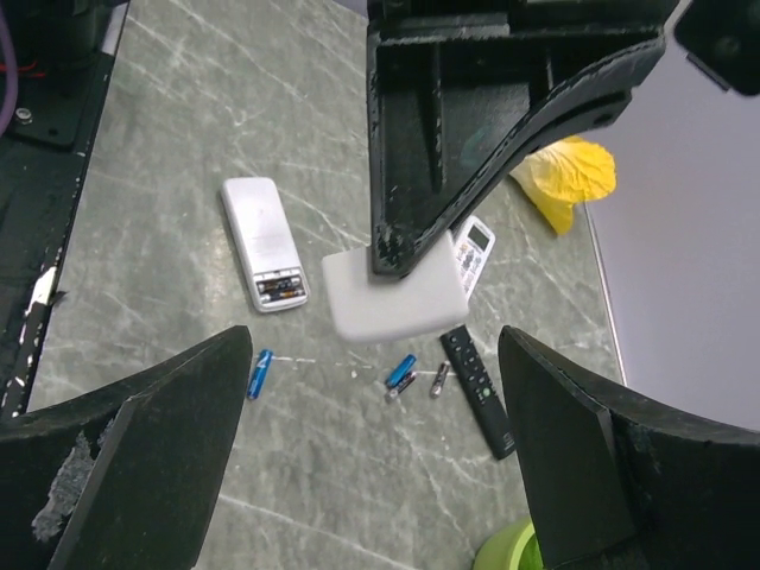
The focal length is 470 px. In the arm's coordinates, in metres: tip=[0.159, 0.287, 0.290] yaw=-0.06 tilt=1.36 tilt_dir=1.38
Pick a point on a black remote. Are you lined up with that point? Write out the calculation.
Black remote: pixel (457, 343)
Where the gripper would land, going straight down: (197, 435)
Offset right in the image: about 0.260 m
Offset up in the image: about 0.118 m
Image right, in the arm's axes = (cos(yaw), sin(yaw)) = (cos(-0.06), sin(-0.06)) = (0.998, -0.060)
Image up, in the arm's axes = (-sin(yaw), cos(yaw)) = (0.060, 0.998)
Move = offset right * image right + offset up * image up = 0.260 * (0.998, -0.060) + 0.118 * (0.060, 0.998) = (0.267, 0.102) m
Target = tip + move = (0.159, 0.287) + (0.267, 0.102) = (0.426, 0.389) m
Distance to move = sqrt(0.267^2 + 0.102^2) = 0.286 m
Lined up (within 0.02 m)? 0.286 >= 0.02, so no
